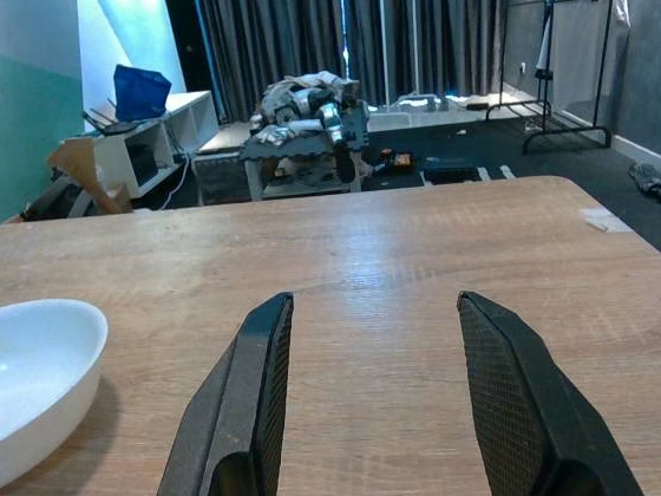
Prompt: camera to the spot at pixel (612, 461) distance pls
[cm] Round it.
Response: I'd say 7 cm.

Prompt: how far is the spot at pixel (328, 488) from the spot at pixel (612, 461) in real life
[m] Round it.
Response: Straight line: 0.19 m.

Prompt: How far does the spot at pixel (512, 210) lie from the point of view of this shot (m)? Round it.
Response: About 0.50 m from the camera.

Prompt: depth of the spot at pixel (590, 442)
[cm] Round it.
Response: It's roughly 7 cm from the lens.

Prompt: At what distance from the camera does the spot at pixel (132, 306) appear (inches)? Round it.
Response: Maybe 16 in.

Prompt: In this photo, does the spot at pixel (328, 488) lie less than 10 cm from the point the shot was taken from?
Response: no

